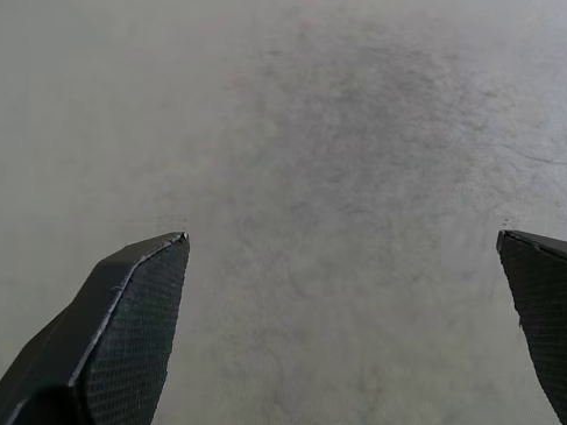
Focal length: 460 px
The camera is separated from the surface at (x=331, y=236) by 18.7 cm.
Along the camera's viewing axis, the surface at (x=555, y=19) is 31.5 cm out.
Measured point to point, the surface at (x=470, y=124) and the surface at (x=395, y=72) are 5.2 cm apart.
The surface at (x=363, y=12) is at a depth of 29.4 cm.
